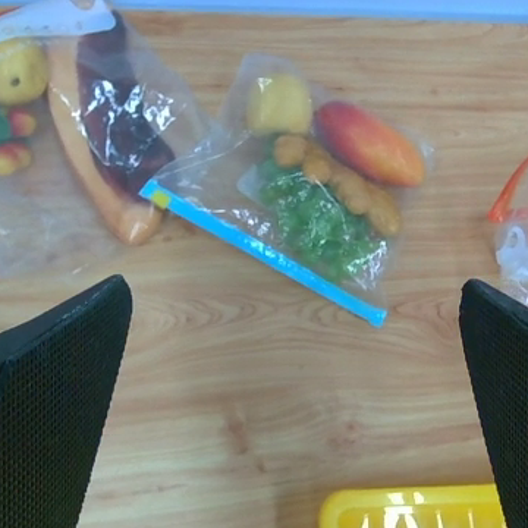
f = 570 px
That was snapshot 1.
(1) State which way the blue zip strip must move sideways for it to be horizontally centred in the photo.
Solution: Right.
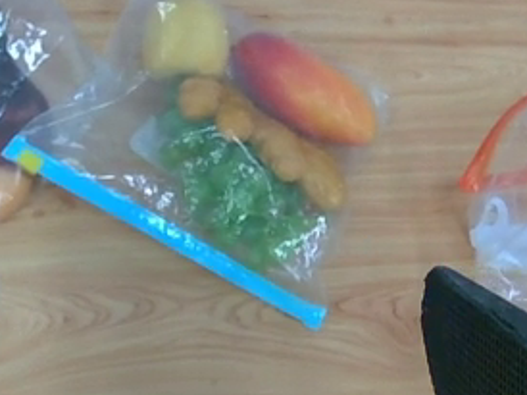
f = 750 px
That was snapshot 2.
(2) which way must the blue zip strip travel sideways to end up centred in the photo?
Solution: Right.
